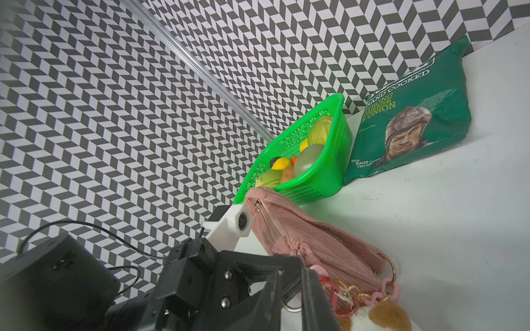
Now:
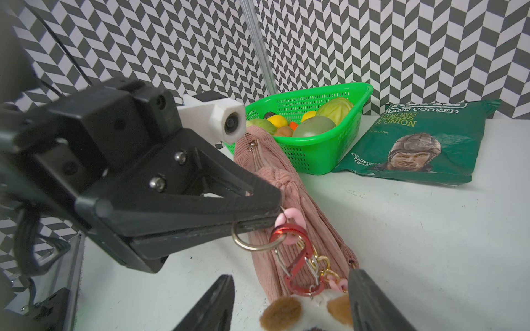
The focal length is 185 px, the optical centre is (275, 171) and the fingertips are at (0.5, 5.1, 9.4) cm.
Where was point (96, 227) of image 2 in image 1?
out of view
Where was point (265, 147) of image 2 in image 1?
[269, 203]
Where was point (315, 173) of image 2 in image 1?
[329, 195]
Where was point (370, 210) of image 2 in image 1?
[389, 209]
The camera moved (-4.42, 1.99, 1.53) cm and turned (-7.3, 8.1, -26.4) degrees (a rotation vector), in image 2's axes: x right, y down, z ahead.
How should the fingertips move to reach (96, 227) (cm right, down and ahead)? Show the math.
Match in image 1: out of view, so can't triangulate
Depth: about 9.2 cm
Right of the camera: about -9.0 cm
Down from the camera: about 2.6 cm
Offset = (right, down, depth) - fingertips = (-9.0, 2.6, 9.2) - (0.5, 5.1, 9.4) = (-9.5, -2.5, -0.2) cm
Would the fingertips close on that exact spot? no
